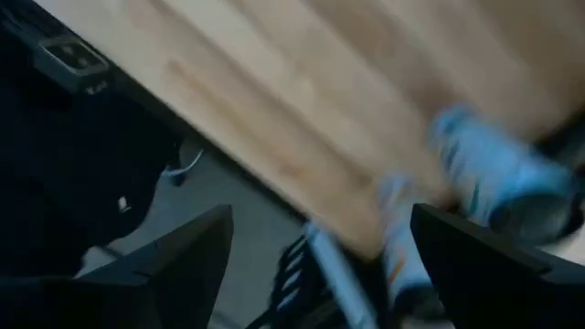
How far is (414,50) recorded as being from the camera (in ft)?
0.94

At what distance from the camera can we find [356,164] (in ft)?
1.14

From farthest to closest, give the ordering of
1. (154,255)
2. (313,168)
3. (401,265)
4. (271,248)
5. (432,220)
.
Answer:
(271,248), (313,168), (401,265), (432,220), (154,255)

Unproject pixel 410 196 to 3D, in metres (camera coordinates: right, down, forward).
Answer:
(0.132, 0.037, 0.343)

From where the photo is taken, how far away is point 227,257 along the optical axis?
99 mm

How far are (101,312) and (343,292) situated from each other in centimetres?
35.5

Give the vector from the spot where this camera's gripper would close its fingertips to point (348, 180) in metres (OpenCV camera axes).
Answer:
(0.052, 0.000, 0.250)

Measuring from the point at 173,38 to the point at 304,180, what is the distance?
0.21 metres

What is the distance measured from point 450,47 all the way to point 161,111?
1.048ft

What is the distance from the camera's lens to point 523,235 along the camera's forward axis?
18.7 centimetres

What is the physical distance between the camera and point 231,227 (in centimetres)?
10.4

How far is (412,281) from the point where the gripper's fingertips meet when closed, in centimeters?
18.9

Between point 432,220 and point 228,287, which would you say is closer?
point 432,220

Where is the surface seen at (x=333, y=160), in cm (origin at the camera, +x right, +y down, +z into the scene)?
(4.2, -0.5, 35.0)

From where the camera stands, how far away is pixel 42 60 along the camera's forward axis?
10.92 inches

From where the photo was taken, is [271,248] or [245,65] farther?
[271,248]

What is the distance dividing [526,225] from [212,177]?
113.6 centimetres

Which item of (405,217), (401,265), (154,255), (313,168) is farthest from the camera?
(313,168)

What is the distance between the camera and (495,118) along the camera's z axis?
0.30m

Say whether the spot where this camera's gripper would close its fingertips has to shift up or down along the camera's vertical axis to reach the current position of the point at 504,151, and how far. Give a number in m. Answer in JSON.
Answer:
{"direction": "up", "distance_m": 0.028}

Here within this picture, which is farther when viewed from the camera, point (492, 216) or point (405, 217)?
point (405, 217)

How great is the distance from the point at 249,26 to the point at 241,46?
21 mm

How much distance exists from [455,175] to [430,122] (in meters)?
0.10

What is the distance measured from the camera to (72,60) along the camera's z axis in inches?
11.33

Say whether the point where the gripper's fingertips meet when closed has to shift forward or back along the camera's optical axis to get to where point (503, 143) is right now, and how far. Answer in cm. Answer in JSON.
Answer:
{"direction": "forward", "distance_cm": 10.9}

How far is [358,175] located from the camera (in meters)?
0.35

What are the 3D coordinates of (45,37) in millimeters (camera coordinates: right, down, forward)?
(-242, -122, 282)
